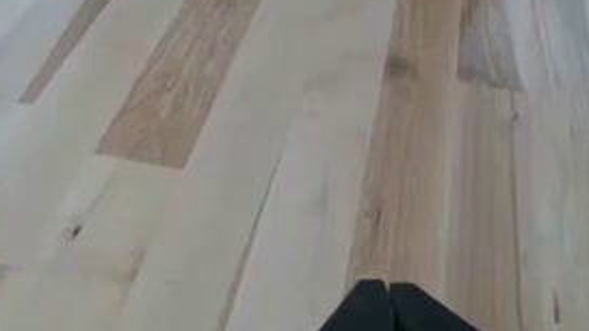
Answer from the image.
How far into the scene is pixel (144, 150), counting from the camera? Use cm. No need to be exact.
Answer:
Depth: 35 centimeters.
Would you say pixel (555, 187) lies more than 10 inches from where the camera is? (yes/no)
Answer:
Yes
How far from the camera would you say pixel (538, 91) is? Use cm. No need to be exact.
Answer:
42 centimeters from the camera.
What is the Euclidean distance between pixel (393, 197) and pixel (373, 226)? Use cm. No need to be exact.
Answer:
It's about 2 centimeters.
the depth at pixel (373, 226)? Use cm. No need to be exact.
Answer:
33 centimeters from the camera.
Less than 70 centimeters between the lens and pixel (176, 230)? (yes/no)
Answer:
Yes
